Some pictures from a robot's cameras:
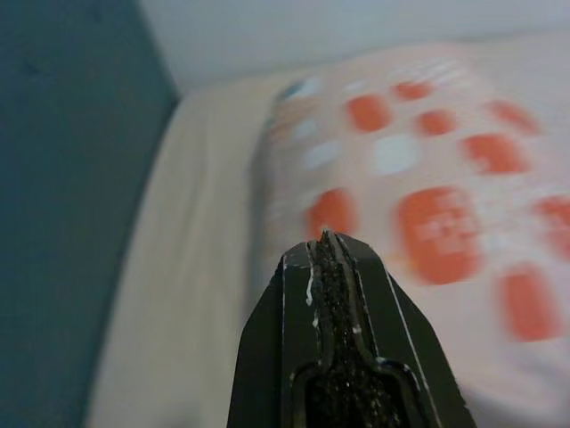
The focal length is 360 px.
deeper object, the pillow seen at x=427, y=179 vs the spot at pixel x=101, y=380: the spot at pixel x=101, y=380
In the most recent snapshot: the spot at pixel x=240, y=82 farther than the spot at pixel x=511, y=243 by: 623 millimeters
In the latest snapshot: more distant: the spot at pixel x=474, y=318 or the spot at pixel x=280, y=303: the spot at pixel x=474, y=318
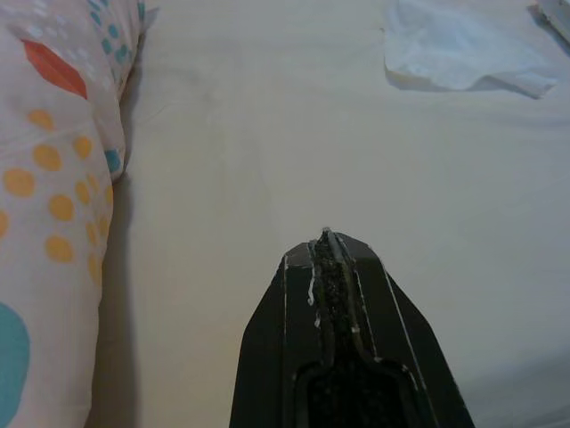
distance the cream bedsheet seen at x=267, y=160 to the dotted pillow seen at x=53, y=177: 145 millimeters
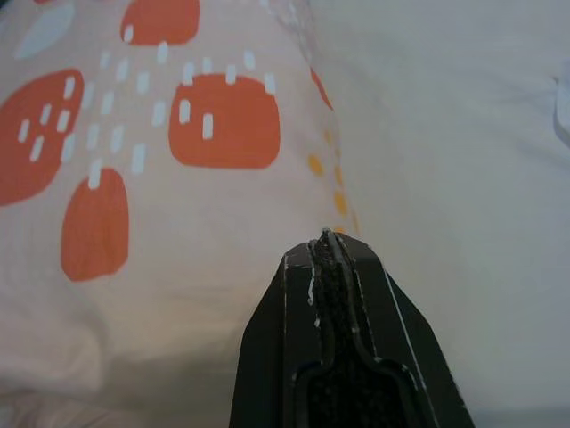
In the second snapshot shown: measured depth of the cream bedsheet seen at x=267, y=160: 283 millimeters
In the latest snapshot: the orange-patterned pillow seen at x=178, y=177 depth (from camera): 190 millimeters
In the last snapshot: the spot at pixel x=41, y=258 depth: 184 millimeters
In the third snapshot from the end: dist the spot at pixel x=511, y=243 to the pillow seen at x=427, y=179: 90 millimeters
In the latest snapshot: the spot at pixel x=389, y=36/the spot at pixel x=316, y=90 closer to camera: the spot at pixel x=316, y=90
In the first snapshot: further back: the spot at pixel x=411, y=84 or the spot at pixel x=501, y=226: the spot at pixel x=411, y=84
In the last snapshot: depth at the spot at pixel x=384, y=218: 323 millimeters
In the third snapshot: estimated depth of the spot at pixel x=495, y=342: 259 millimeters
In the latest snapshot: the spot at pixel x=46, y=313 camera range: 177 millimeters
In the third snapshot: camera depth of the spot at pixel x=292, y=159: 209 millimeters
